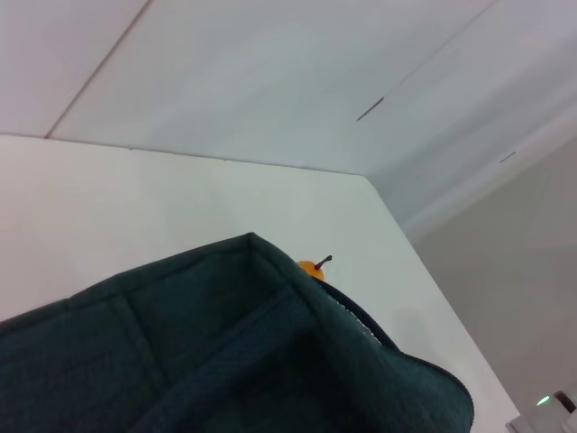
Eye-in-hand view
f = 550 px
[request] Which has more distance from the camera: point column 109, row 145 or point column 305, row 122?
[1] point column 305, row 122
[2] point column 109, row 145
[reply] 1
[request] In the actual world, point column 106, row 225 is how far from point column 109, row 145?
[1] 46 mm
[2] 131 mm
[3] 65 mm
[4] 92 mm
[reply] 4
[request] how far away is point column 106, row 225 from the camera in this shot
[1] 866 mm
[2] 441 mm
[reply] 2
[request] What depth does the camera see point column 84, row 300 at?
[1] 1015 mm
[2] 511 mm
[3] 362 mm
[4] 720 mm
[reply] 3
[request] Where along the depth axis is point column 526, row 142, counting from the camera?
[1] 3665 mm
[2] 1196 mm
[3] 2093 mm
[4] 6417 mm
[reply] 2
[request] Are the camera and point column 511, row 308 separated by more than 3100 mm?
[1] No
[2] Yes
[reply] 1
